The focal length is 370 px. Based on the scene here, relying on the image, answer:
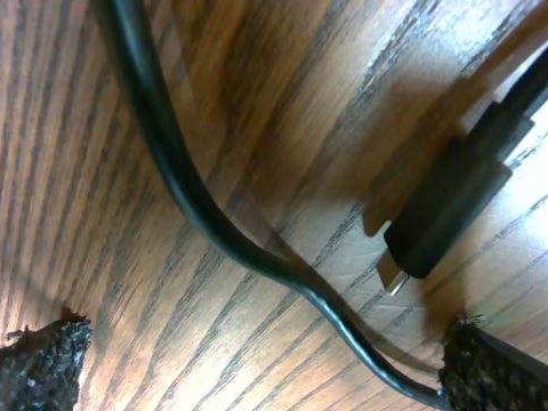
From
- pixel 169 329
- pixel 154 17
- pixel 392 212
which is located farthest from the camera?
pixel 169 329

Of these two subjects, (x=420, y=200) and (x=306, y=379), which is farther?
(x=306, y=379)

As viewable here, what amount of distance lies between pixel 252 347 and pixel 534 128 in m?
0.08

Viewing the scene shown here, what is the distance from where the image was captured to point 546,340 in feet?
0.32

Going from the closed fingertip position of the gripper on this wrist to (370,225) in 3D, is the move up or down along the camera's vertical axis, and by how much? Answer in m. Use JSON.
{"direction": "up", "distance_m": 0.030}

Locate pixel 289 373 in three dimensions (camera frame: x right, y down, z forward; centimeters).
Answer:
(0.4, 4.9, 10.8)

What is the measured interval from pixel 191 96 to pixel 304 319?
0.06m

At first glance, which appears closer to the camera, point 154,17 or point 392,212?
point 154,17

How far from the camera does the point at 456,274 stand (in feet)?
0.27

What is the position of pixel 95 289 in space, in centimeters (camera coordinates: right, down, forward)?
(-4.2, 2.0, 8.6)

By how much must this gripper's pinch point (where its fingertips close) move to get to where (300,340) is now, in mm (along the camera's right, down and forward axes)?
(9, 1, 3)

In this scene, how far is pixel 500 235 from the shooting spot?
0.248 feet

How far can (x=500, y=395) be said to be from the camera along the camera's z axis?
2.99 inches

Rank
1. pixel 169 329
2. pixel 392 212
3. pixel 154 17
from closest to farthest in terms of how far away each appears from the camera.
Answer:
pixel 154 17 < pixel 392 212 < pixel 169 329

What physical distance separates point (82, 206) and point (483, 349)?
0.09 metres

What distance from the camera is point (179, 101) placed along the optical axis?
0.06 m

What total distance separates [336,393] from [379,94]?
95mm

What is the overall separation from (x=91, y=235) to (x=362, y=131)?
57 mm

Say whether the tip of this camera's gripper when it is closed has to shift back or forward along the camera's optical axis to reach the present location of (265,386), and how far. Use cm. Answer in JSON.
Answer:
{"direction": "forward", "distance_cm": 1.8}

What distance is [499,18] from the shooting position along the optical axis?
2.01 inches

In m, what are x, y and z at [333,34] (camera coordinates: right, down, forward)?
(0.008, -0.024, 0.052)

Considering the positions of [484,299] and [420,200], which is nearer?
[420,200]

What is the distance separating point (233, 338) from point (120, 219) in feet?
0.15

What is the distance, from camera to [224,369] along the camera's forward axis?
0.11m

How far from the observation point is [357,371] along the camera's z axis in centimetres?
10.8

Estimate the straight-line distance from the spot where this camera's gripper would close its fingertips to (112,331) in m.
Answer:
0.04

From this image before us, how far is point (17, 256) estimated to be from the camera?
0.08 m
